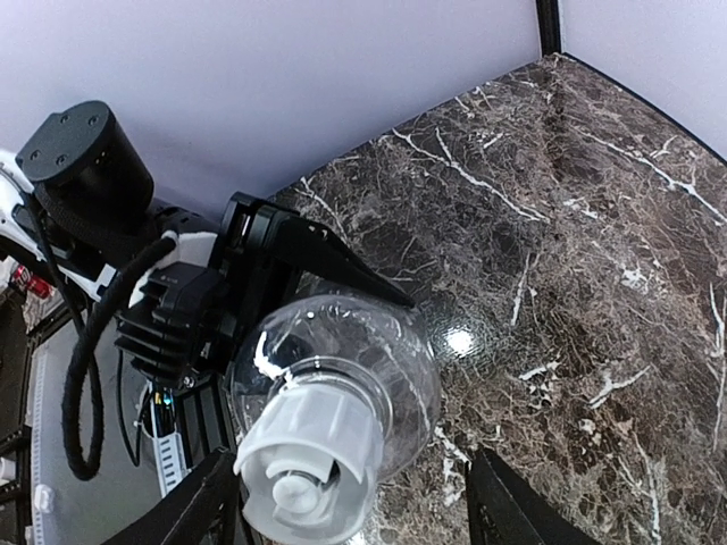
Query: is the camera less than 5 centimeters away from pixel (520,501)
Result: No
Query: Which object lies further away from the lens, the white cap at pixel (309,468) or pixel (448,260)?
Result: Pixel (448,260)
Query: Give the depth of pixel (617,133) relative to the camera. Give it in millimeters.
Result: 420 millimeters
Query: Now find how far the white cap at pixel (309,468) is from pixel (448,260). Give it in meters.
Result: 0.372 meters
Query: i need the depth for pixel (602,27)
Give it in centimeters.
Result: 44.7 centimeters
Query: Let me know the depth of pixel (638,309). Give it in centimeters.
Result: 31.0 centimeters
